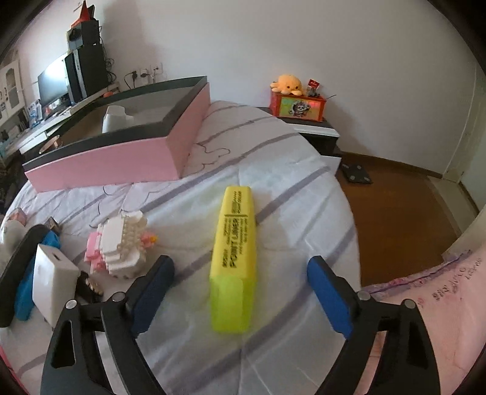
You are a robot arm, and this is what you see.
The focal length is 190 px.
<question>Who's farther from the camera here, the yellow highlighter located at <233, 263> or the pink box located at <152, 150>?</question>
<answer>The pink box</answer>
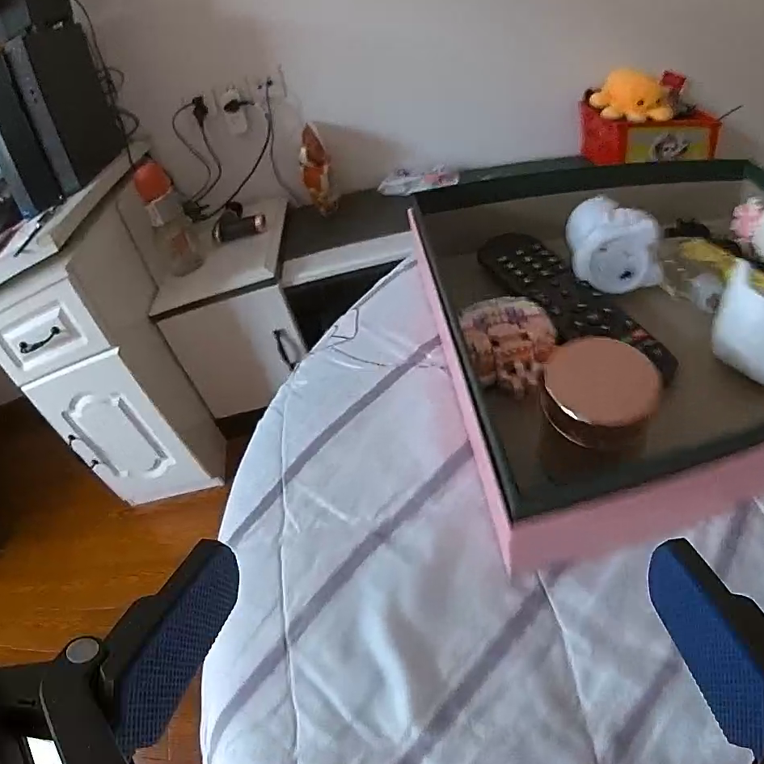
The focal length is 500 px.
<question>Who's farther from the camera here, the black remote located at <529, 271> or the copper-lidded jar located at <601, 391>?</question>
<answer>The black remote</answer>
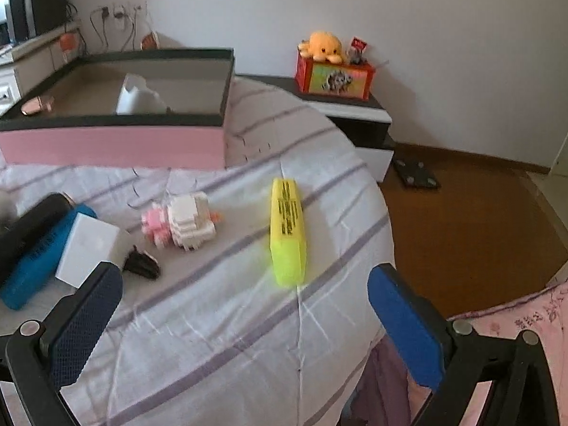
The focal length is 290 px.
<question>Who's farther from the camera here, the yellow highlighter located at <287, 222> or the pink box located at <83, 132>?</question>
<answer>The pink box</answer>
